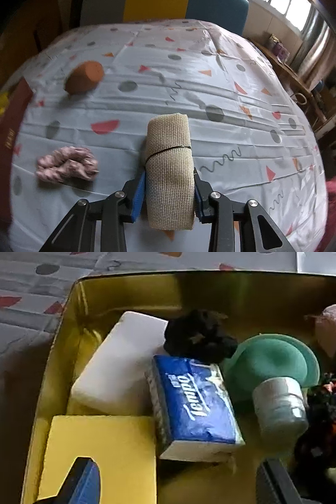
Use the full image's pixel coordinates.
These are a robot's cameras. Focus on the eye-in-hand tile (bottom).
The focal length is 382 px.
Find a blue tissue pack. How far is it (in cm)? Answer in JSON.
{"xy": [195, 409], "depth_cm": 24.1}
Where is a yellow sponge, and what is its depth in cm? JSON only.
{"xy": [126, 489], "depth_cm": 20.0}
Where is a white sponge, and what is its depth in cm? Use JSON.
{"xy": [117, 366], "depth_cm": 29.1}
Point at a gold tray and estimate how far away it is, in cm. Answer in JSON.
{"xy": [186, 291], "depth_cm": 35.4}
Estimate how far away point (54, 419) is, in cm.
23.9
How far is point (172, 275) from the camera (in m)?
0.343
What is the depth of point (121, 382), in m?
0.280
